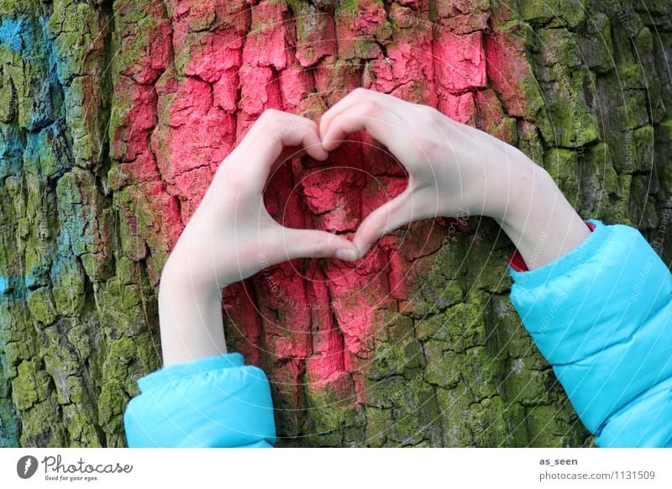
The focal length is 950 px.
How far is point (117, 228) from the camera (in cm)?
76.8
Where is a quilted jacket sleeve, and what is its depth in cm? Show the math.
Pixel: (202, 405)
Edges: (125, 412), (271, 402)
Size in the image = √((271 − 125)² + (412 − 402)²) = 146 px
True size ≈ 11.0 cm
Distance = focal length × true size ÷ size in the image = 950 × 11.0 ÷ 146 = 71.6 cm
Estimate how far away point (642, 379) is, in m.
0.72
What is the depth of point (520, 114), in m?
0.74
